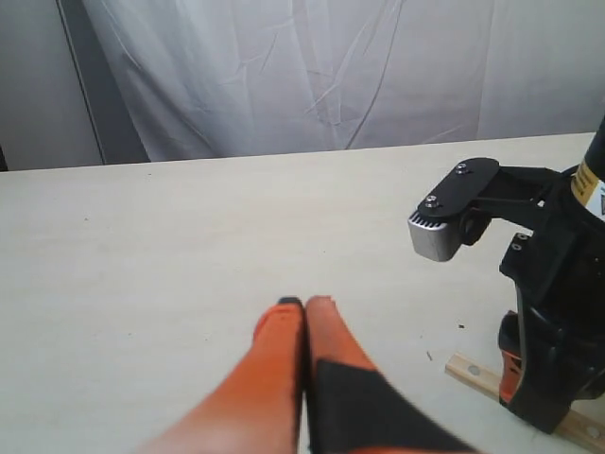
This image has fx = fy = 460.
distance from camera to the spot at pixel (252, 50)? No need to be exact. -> 0.80 m
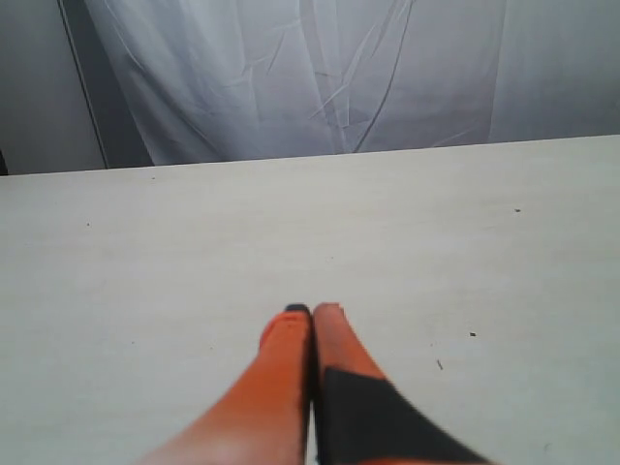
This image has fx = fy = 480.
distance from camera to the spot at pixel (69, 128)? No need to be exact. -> 1.01 m
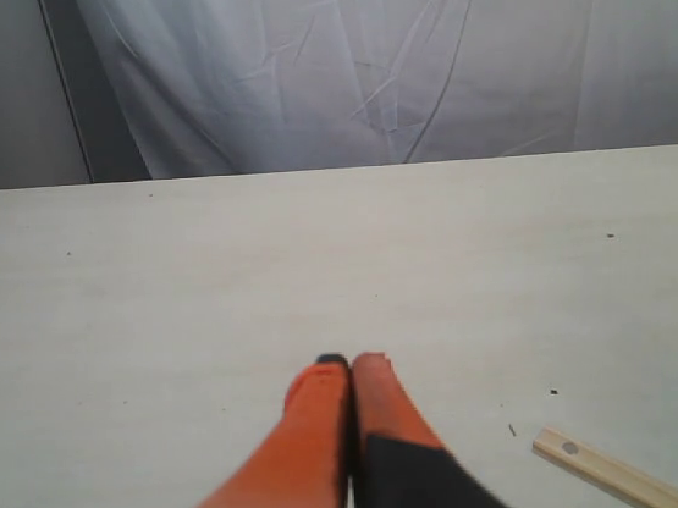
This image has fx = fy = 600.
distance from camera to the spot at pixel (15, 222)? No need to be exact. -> 0.63 m
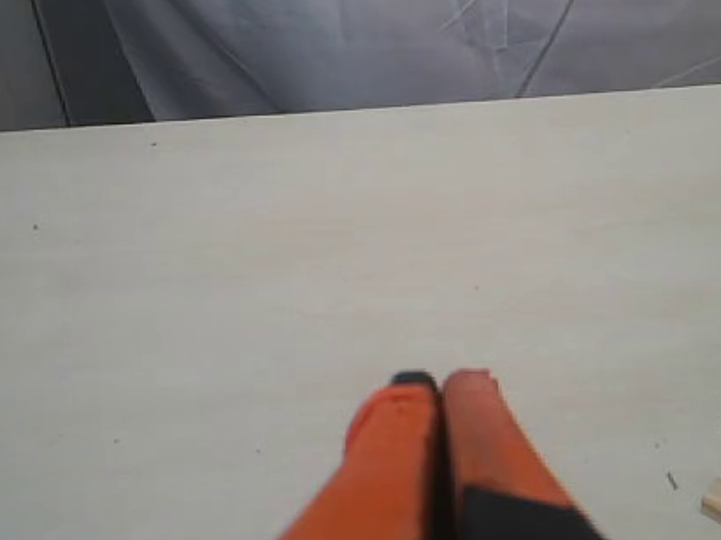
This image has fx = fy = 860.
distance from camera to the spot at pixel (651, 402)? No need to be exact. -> 0.39 m
